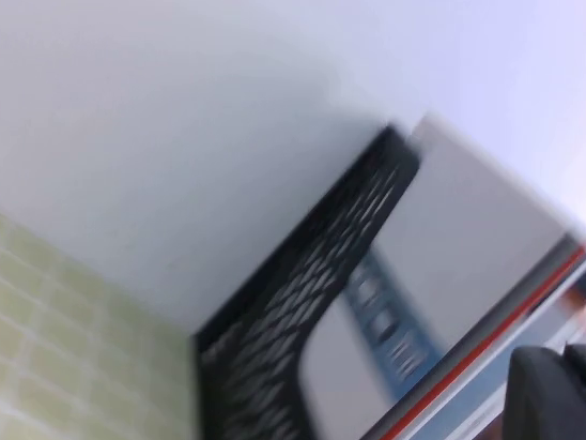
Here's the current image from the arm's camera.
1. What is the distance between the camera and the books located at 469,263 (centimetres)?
40.7 centimeters
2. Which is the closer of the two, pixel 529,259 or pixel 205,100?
Pixel 529,259
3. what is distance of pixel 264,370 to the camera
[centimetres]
51.8 centimeters
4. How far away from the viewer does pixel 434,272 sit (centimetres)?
42.9 centimeters
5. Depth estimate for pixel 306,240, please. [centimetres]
59.6 centimeters
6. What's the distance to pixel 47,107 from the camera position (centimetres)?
55.4 centimeters
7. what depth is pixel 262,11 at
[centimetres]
55.4 centimeters
